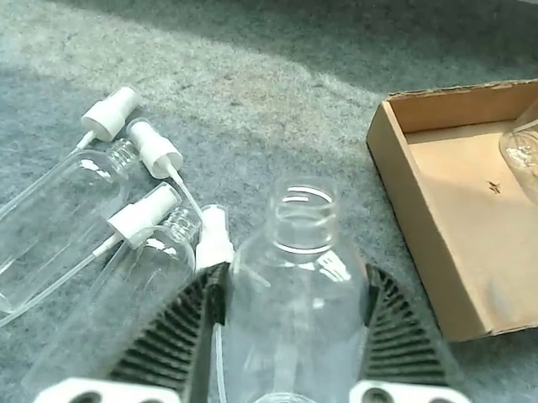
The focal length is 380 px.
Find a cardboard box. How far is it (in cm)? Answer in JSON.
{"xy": [438, 227], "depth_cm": 21.4}
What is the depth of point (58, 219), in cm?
23.5
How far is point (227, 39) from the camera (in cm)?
32.2
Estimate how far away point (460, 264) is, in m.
0.204
